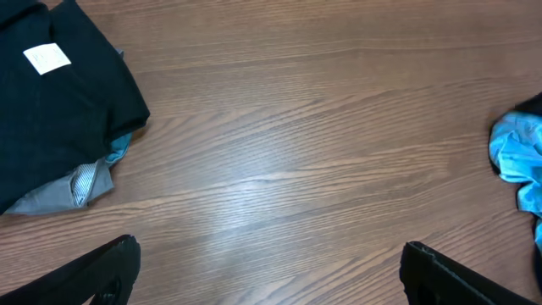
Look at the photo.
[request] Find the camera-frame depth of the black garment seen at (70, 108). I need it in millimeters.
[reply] Close to 298 millimeters.
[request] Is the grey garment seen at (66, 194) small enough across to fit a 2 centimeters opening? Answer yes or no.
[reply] No
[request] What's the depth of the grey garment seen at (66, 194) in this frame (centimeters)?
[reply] 31 centimeters from the camera.
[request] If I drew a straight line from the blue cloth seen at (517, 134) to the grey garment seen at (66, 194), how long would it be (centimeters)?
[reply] Roughly 78 centimeters in a straight line.
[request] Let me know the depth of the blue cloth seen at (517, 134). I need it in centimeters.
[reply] About 56 centimeters from the camera.
